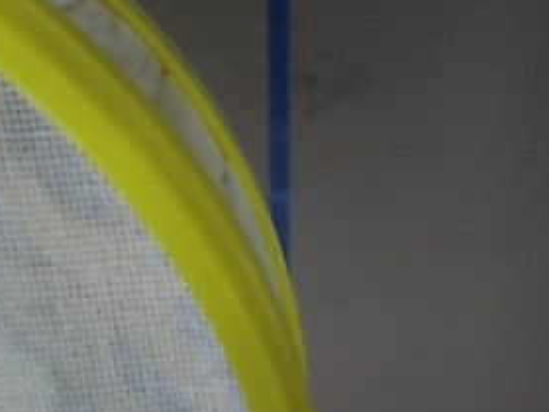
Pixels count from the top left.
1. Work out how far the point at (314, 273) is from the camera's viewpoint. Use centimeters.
45.4 cm
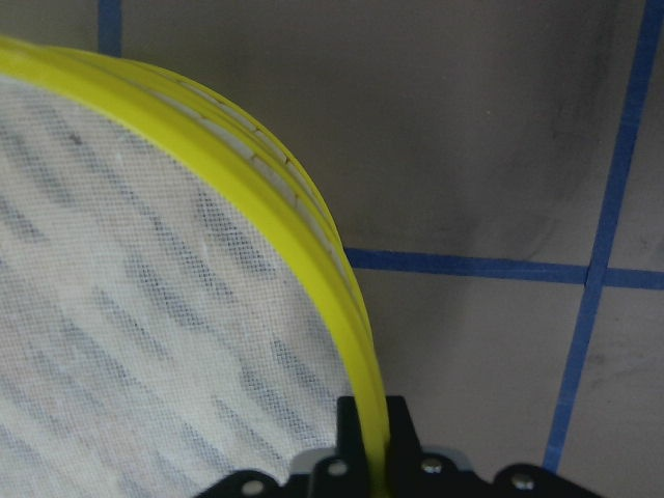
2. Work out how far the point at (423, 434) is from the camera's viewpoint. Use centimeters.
26.5 cm
